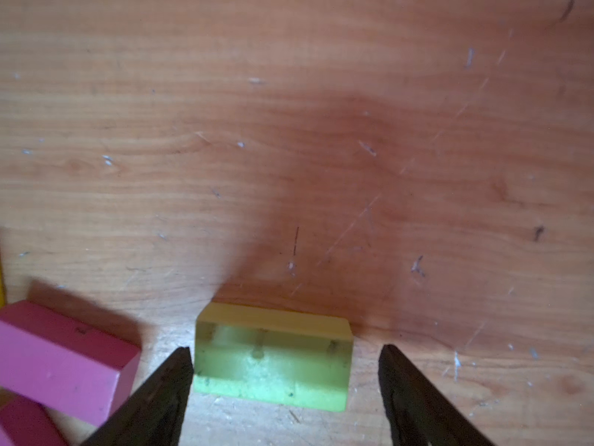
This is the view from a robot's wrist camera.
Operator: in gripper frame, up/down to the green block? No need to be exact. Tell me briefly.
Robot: Moving 6 mm up aligns it.
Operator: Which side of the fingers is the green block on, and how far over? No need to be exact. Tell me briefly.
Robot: Just about 7 mm to the left.
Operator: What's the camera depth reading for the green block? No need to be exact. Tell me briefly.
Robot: Looks like 90 mm.
